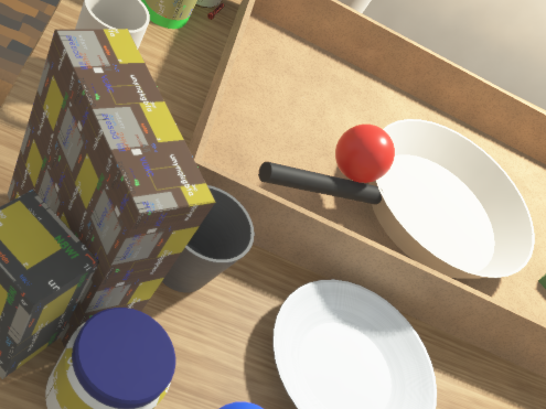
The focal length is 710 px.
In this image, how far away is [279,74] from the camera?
3.146 ft

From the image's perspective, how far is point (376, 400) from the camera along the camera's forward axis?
715 millimetres

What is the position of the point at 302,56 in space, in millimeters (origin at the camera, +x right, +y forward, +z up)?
(41, 1007, 206)

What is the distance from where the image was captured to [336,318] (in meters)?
0.752

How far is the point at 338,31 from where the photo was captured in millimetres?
1018

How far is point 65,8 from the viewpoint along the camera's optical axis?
849 millimetres

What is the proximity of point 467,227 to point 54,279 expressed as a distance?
2.007 feet

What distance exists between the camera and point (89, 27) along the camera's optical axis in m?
0.699

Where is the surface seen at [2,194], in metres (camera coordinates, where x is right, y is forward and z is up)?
(-0.257, 0.657, 0.010)

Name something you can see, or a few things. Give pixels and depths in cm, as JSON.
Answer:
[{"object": "pan", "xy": [437, 202], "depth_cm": 94.5}, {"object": "jar", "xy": [110, 376], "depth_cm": 50.0}]

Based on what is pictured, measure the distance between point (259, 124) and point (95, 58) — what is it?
1.261ft

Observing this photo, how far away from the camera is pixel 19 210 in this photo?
502 mm

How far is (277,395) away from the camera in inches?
26.35
